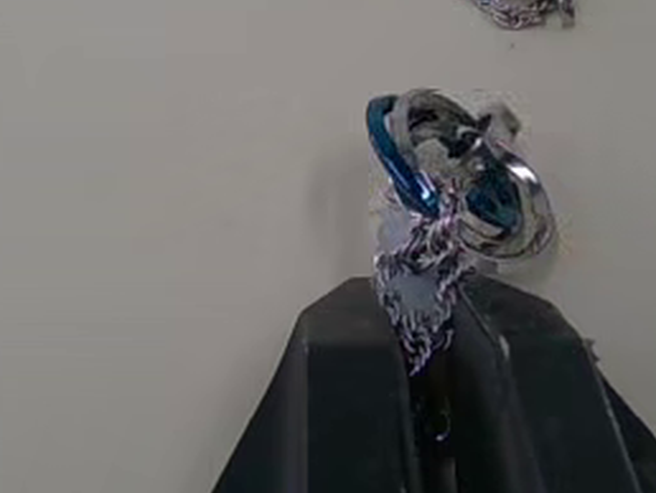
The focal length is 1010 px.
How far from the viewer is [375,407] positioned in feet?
0.24

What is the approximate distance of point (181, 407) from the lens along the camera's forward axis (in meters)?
0.10

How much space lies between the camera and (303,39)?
5.15 inches

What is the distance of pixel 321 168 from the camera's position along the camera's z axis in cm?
11.7

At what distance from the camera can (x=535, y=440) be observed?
68mm

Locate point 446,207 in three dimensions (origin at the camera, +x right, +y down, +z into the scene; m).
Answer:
(0.012, -0.004, 0.104)

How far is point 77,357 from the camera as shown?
3.99 inches

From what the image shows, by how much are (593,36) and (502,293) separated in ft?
0.18

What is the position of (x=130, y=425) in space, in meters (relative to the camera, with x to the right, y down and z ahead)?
(-0.019, 0.017, 0.097)

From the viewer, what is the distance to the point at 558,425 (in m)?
0.07

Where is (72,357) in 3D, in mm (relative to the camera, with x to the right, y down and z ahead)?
(-26, 11, 101)

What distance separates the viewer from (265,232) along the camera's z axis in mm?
111

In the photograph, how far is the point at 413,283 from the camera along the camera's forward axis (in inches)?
3.77
